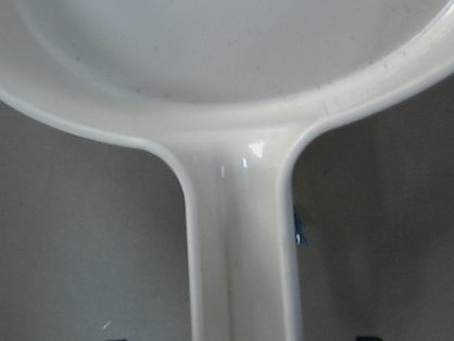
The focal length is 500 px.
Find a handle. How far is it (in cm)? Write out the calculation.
Position in the image: (237, 184)
Edge pixels: (190, 293), (297, 286)
Size in the image = √((297 - 190)² + (293 - 286)²) = 107 px
Actual size ≈ 3.3 cm
Depth = focal length × actual size / size in the image = 500 × 3.3 / 107 = 15.4 cm
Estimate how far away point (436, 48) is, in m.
0.18
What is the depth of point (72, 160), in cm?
23.6
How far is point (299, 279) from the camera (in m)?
0.22
